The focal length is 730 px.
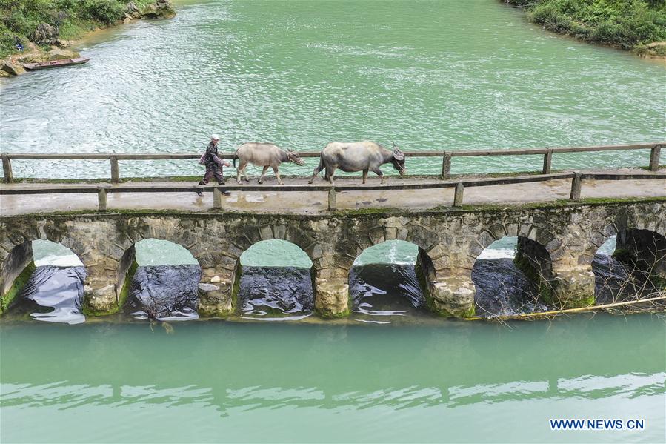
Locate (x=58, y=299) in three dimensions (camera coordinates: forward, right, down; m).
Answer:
(23.09, -8.70, 2.46)

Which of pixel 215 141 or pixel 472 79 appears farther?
pixel 472 79

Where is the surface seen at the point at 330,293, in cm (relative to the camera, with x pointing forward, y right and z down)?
(2175, -9, 212)

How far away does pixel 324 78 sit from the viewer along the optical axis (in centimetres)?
5084

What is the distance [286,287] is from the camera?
24.0 m

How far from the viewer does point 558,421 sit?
1930 cm

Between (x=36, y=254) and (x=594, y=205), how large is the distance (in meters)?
19.0

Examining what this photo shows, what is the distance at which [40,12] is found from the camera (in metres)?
63.5

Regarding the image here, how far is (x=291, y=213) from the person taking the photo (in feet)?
69.0

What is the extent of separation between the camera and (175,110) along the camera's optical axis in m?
44.6

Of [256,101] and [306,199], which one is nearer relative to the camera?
[306,199]

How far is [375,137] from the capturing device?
1559 inches

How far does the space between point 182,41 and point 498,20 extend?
30.9 m

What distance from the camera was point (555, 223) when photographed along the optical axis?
2175 cm

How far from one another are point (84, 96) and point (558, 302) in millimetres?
36050

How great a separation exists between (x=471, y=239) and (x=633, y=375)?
609 cm

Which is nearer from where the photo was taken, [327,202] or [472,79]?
[327,202]

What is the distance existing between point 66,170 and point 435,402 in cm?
2304

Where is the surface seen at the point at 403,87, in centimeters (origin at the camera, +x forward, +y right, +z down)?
(4859, 469, -894)

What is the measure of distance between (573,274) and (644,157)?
61.1 feet

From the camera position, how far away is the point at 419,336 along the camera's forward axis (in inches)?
864
